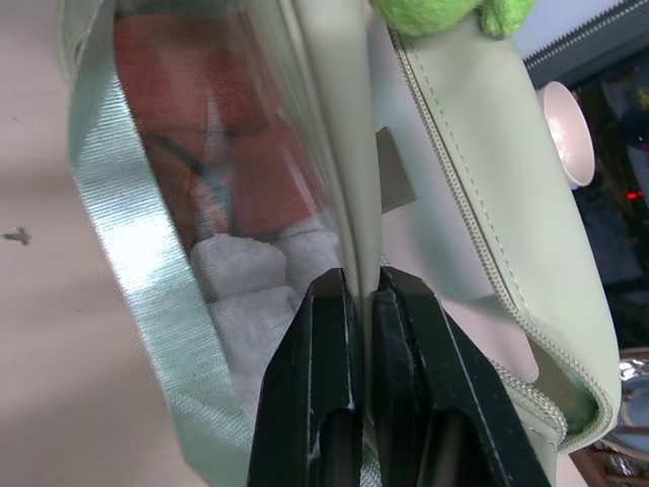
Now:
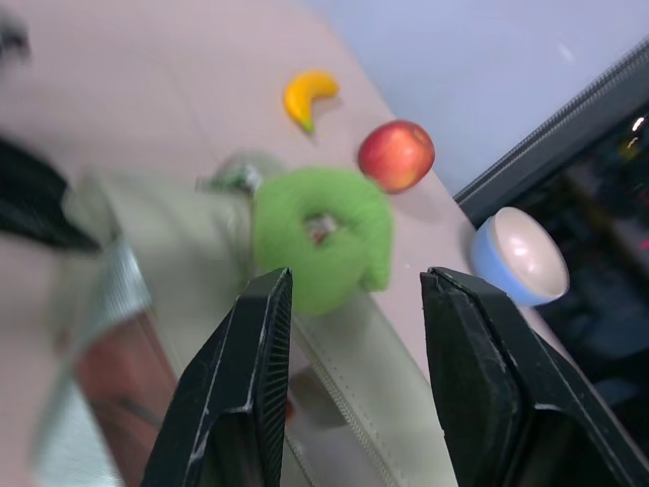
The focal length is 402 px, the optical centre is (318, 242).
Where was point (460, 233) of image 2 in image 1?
hidden
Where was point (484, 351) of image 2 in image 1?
on the gripper
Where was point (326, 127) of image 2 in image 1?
out of view
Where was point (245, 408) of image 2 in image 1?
on the gripper
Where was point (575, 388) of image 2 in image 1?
on the gripper
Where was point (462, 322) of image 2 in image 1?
on the gripper
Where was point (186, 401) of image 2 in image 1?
on the gripper
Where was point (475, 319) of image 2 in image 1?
on the gripper
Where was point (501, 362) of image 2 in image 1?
on the gripper
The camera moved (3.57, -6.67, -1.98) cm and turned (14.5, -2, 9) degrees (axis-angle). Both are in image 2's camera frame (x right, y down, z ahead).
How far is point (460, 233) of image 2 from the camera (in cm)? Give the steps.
Same point in image 1: hidden, so can't triangulate
Depth ≈ 57.2 cm
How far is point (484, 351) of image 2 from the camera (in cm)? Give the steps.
Same point in image 1: it moves with the camera, so can't triangulate
Depth ≈ 6.5 cm
